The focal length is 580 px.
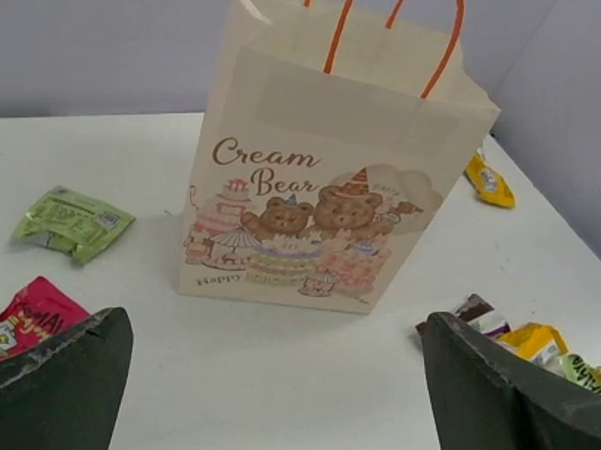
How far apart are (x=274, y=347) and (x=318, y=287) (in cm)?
7.5

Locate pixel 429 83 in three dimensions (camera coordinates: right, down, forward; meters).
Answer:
(0.094, -0.103, 0.426)

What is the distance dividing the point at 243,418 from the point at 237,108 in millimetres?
269

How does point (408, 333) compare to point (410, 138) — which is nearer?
point (410, 138)

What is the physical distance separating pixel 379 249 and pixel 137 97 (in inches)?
15.21

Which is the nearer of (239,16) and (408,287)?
(239,16)

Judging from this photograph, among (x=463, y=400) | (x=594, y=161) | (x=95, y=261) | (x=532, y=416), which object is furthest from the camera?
(x=594, y=161)

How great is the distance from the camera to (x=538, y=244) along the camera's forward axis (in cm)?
81.2

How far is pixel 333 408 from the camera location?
53.8cm

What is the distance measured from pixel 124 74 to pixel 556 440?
71.2cm

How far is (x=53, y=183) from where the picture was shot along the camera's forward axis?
2.038ft

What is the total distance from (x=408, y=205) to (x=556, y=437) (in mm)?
444

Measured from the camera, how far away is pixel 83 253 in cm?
55.3

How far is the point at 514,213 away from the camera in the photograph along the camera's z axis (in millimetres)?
845

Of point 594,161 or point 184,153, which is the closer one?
point 184,153

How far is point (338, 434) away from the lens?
0.520 m

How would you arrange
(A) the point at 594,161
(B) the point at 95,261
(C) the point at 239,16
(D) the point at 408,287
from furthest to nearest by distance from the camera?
1. (A) the point at 594,161
2. (D) the point at 408,287
3. (B) the point at 95,261
4. (C) the point at 239,16

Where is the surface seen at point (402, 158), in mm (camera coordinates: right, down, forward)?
(82, -53, 467)

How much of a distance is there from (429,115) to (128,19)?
0.392m

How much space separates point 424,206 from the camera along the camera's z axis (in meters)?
0.515

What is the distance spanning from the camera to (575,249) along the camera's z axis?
0.833m

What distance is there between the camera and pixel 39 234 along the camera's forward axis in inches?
21.73

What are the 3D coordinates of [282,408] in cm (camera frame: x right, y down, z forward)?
(-1.7, 16.8, 52.2)
